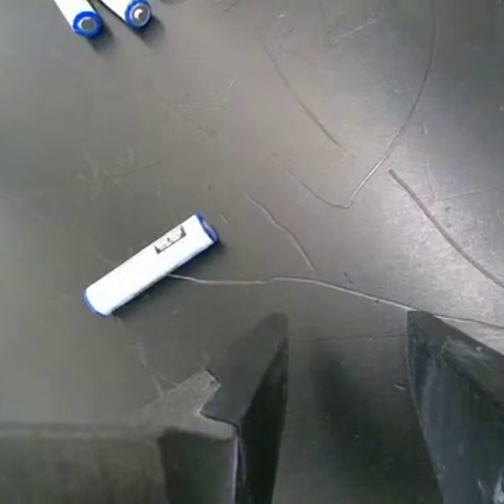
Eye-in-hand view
[INFO] required lateral move for the white battery at (191,237): left
[INFO] camera range to the white battery at (191,237): 13.4 centimetres
